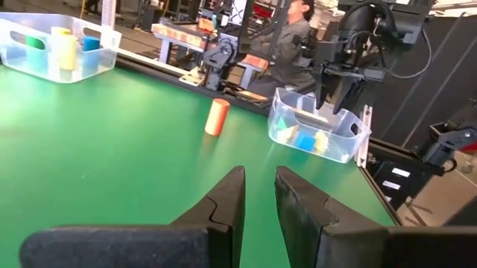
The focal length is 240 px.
After a horizontal mirror of the image, is the blue block at x=305, y=141 found to the left or right of the orange cylinder at x=220, y=105?
Left
Would it be a mistake to describe the orange cylinder at x=220, y=105 as being to the right of the blue block at x=305, y=141 in this photo?
Yes
